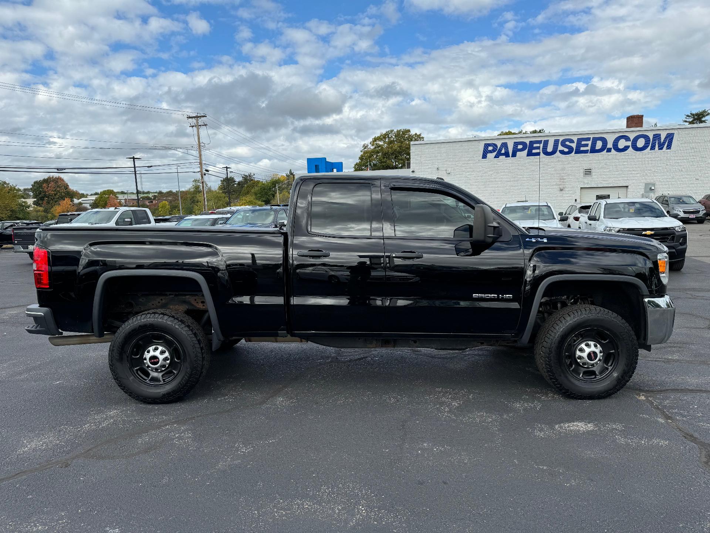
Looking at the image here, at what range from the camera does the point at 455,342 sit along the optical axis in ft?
14.4

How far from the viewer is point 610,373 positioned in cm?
423

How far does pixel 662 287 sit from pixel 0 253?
2511 cm

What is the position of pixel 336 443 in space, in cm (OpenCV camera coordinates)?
(-13, 128, 357)

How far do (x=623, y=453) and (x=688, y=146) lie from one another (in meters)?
32.9

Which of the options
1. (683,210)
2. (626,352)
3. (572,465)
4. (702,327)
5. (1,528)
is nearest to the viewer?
(1,528)

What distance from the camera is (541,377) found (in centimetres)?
488

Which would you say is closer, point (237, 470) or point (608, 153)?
point (237, 470)

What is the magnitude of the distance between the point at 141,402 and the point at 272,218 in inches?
396

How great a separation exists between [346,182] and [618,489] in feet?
10.0

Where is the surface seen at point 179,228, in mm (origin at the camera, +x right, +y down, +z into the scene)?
(-1544, -334, 4336)

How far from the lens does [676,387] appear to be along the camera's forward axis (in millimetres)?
4504

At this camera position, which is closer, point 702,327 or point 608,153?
point 702,327

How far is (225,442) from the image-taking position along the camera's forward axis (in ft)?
11.9

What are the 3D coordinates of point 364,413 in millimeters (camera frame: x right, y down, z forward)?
(75, 1216, 4086)

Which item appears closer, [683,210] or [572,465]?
[572,465]

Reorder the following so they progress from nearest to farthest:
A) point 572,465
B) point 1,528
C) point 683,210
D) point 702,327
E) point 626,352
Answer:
point 1,528, point 572,465, point 626,352, point 702,327, point 683,210

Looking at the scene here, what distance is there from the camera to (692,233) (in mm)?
21969

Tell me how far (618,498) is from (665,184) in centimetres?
3316

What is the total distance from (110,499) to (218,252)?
78.2 inches

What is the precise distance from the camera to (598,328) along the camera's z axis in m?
4.15

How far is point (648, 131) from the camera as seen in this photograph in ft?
97.2

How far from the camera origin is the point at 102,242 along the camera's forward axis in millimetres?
4230
